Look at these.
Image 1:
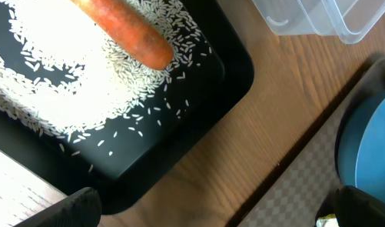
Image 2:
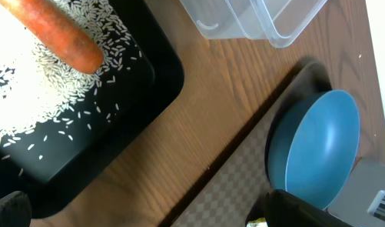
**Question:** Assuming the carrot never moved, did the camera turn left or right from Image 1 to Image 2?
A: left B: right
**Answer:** B

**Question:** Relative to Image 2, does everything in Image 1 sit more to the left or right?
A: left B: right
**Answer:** B

